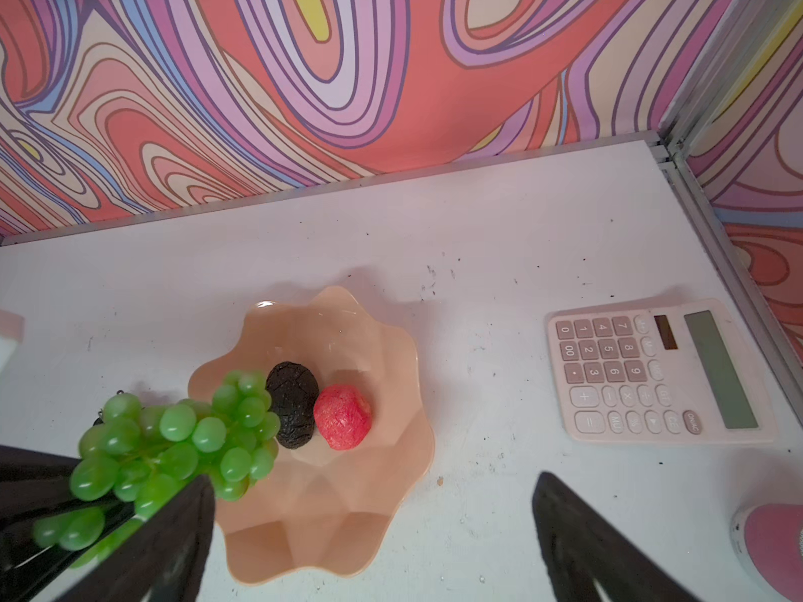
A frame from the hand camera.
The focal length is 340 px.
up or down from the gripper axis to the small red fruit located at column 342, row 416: down
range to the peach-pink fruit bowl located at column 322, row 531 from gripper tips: 26.6 centimetres
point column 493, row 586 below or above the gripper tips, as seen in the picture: below
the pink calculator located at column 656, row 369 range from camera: 33.2 centimetres
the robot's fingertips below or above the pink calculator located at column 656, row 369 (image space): below
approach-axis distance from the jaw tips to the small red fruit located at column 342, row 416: 18.1 centimetres
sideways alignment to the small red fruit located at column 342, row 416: left: 3.2 centimetres
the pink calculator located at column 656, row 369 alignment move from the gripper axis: right: 27.6 centimetres, then down: 11.7 centimetres
